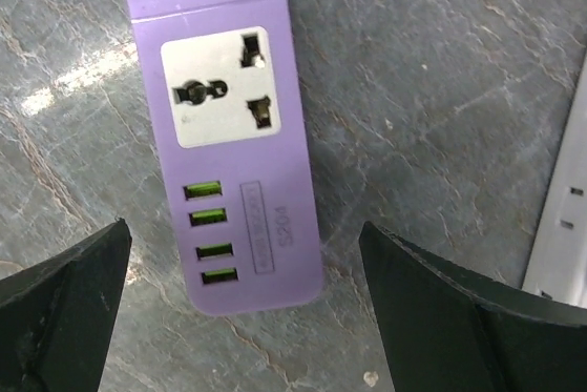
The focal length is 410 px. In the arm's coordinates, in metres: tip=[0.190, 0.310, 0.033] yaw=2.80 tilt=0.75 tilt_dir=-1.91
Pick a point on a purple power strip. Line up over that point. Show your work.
Purple power strip: pixel (220, 125)
Going straight down, the gripper lands at: (245, 234)
Offset right in the picture ≈ -0.007 m
Offset up in the picture ≈ 0.039 m
Picture right, in the arm's axes = (cos(yaw), sin(yaw)) = (cos(2.80), sin(2.80)) = (-0.942, 0.335)
Picture up, in the arm's axes = (-sin(yaw), cos(yaw)) = (-0.335, -0.942)
Move = offset right × picture right + offset up × picture up = -0.007 × (-0.942, 0.335) + 0.039 × (-0.335, -0.942) = (-0.006, -0.039) m
Goal = tip + move = (0.190, 0.310) + (-0.006, -0.039) = (0.184, 0.271) m
Distance to move = √((-0.006)² + (-0.039)²) = 0.039 m
Lined up before moving (within 0.02 m)? 0.039 ≥ 0.02, so no
